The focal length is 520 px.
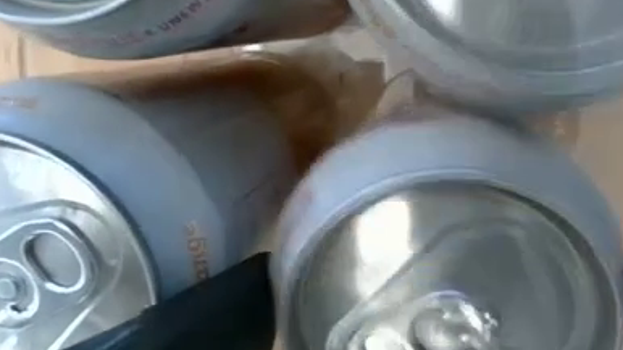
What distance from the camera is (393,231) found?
0.289 ft

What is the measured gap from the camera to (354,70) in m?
0.193

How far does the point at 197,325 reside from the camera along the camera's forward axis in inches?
3.04

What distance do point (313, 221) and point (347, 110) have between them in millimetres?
113

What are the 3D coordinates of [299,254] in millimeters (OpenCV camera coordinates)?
(-2, 13, 89)

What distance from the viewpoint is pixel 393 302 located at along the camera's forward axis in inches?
3.52

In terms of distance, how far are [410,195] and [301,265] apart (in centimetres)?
2.2

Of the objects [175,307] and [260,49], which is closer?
[175,307]

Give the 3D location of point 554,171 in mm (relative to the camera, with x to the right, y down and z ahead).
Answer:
(44, -1, 89)

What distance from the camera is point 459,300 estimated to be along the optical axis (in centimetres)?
8.7

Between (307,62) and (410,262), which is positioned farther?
(307,62)

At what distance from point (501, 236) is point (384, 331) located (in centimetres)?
2.6

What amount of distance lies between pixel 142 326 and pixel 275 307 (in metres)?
0.029

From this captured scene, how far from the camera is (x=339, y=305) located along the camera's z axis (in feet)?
0.301

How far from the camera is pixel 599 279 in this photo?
8.5 cm

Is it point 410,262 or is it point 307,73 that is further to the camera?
point 307,73

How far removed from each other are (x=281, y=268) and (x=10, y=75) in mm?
181

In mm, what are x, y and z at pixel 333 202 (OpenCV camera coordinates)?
(4, 5, 89)

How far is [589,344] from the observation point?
88 mm

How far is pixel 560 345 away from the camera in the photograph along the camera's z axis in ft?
0.293

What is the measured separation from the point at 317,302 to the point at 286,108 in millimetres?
117
